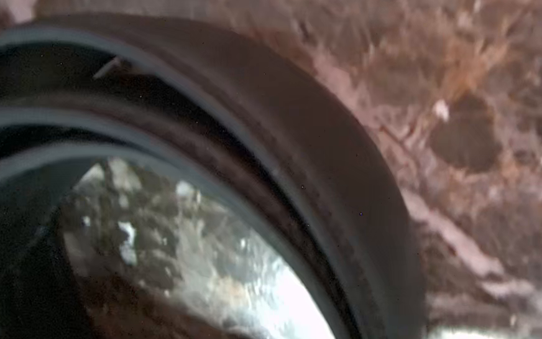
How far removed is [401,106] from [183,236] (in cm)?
7.2

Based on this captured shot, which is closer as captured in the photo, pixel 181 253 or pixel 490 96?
pixel 490 96

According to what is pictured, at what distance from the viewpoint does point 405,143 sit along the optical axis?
0.093 meters

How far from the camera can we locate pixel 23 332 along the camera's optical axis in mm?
145

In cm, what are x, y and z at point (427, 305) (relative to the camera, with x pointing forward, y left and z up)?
(10.1, -4.0, -3.2)

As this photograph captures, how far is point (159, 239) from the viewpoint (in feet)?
0.443

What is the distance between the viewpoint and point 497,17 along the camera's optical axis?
77 millimetres

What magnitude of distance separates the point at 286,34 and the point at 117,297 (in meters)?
0.096

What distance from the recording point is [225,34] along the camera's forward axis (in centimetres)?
9.9

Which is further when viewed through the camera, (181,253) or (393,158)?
(181,253)

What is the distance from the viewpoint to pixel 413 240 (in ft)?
0.316

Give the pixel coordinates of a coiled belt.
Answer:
(244,104)

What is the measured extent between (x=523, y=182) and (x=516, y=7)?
36 mm

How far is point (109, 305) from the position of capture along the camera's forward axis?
152 millimetres

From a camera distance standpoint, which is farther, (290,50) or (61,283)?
(61,283)

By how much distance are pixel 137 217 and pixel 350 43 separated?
0.079m

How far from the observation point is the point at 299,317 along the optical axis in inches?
4.75

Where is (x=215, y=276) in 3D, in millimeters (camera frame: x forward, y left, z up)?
(130, 14, -28)
